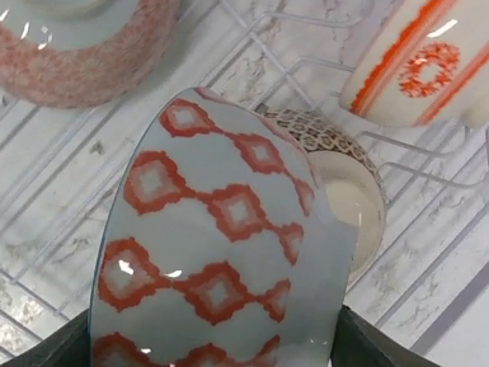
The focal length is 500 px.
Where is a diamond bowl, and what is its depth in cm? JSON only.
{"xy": [212, 262], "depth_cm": 11.7}
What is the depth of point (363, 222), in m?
0.247
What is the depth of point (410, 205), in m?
0.355
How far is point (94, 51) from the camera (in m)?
0.211
